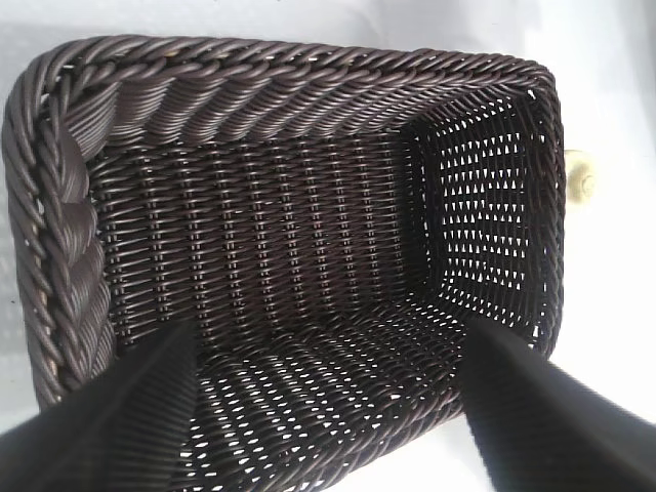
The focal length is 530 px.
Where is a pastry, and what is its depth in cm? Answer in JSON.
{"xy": [580, 176], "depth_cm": 46.1}
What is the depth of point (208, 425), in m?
0.238
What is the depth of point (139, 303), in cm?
26.2
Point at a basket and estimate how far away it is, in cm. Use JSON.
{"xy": [62, 215], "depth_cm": 16.1}
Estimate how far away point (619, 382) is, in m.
0.547
